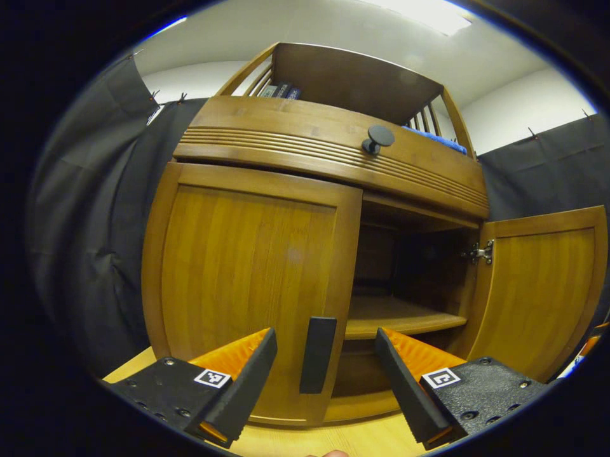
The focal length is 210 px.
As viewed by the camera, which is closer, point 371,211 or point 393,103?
point 371,211

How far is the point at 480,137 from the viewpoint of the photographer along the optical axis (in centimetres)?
96.9

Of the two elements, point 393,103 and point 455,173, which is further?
point 393,103

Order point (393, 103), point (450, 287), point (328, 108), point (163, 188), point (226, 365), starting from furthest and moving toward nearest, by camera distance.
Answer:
point (393, 103)
point (450, 287)
point (328, 108)
point (163, 188)
point (226, 365)

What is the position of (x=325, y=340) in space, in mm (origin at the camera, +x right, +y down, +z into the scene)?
(19, 140, 193)

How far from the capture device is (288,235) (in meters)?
0.236

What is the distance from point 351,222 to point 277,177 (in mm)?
111

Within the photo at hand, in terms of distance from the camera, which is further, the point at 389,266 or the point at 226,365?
the point at 389,266

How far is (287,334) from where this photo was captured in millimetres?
224

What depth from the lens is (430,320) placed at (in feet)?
0.938

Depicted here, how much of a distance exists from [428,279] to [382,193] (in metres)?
0.313

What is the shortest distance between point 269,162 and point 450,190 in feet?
0.933

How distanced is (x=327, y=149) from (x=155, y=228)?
0.833 ft

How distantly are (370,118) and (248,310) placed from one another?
1.192 ft

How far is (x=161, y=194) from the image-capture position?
0.215 m

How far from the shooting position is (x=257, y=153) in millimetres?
241

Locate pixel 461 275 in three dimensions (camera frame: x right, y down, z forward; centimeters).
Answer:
(31.2, 10.9, 31.1)

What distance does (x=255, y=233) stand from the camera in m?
0.231

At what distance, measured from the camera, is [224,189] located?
230mm

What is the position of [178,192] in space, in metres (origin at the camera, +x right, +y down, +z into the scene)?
(-0.163, -0.053, 0.221)

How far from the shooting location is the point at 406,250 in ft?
1.768

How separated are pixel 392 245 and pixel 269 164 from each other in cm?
49.3

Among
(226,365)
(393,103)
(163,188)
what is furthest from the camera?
(393,103)
